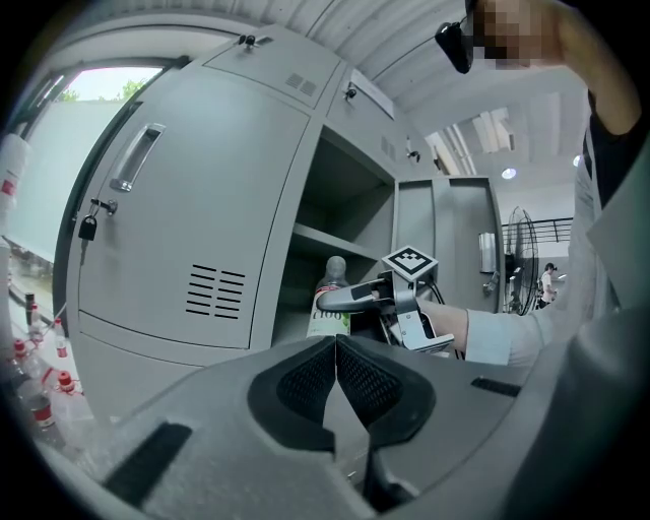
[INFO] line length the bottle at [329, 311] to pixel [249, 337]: 12 centimetres
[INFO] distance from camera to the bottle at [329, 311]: 21 centimetres
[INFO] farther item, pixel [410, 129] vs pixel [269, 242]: Pixel [410, 129]
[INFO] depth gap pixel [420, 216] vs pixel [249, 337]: 16 centimetres
